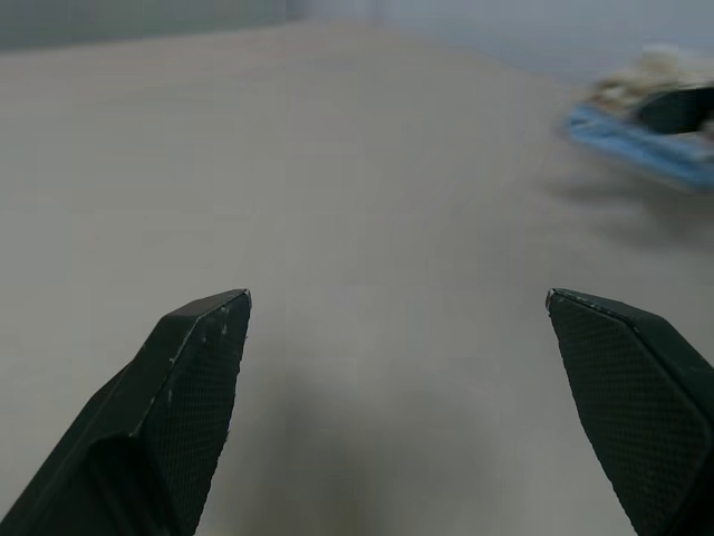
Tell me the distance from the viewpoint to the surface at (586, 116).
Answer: Depth: 498 millimeters.
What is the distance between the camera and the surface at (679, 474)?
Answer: The surface at (679, 474) sits about 60 millimeters away.
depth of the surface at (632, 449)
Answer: Roughly 71 millimeters.
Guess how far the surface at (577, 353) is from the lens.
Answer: Depth: 90 millimeters.
